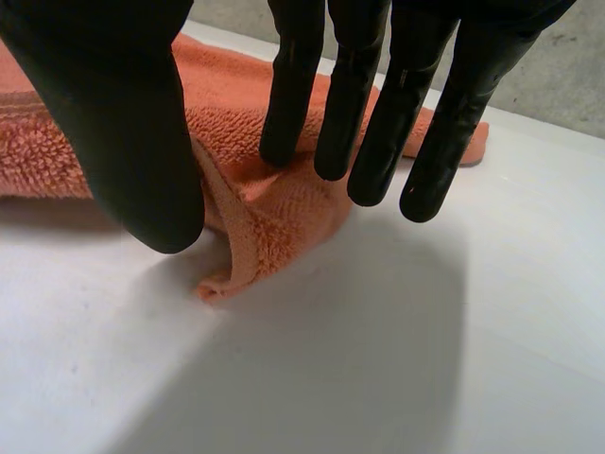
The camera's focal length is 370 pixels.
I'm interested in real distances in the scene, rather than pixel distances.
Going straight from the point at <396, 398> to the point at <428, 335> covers 0.044 m.
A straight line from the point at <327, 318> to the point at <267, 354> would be 0.040 m long.
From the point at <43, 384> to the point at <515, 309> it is 0.256 m.
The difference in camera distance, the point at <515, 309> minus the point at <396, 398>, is 0.051 m.
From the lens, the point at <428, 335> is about 0.206 m away.
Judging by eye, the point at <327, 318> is 0.206 m from the camera.
